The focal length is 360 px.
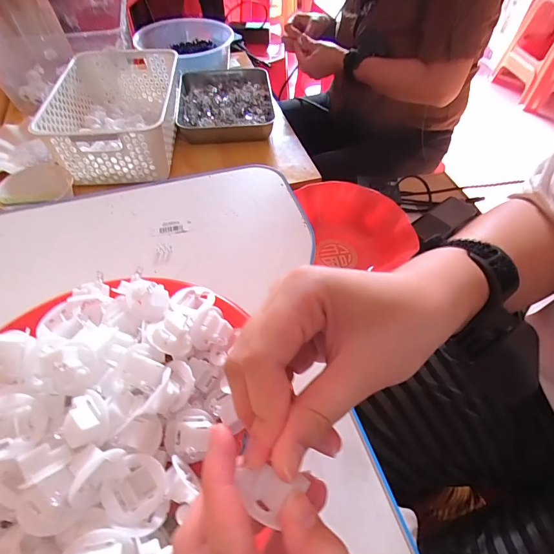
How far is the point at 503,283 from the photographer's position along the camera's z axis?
0.698 ft

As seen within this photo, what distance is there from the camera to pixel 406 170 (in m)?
0.93

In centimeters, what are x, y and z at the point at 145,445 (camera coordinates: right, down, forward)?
(-7.7, 10.0, 21.2)

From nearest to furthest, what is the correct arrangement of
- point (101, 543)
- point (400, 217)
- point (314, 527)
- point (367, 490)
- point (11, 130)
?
1. point (314, 527)
2. point (101, 543)
3. point (367, 490)
4. point (400, 217)
5. point (11, 130)

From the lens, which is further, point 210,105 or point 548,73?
point 548,73

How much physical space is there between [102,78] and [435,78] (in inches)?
27.76

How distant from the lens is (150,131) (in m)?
0.57

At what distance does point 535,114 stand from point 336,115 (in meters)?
1.97

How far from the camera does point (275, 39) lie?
1358 millimetres

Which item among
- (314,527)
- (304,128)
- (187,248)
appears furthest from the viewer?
(304,128)

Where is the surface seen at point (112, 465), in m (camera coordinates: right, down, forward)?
(-0.091, 0.104, 0.199)

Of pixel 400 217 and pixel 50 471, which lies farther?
pixel 400 217

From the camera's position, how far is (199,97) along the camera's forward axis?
31.81 inches

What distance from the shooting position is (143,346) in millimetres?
231

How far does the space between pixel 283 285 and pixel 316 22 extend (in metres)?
1.00

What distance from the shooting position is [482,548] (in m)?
0.29

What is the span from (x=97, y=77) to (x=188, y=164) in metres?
0.29

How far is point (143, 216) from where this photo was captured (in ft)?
1.31

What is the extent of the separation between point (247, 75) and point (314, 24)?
8.52 inches

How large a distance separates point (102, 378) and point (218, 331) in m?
0.08

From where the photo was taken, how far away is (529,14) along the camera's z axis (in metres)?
2.09

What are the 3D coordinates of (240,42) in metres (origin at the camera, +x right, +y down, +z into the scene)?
(-0.114, -0.730, 1.116)

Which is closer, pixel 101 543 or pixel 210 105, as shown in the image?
pixel 101 543
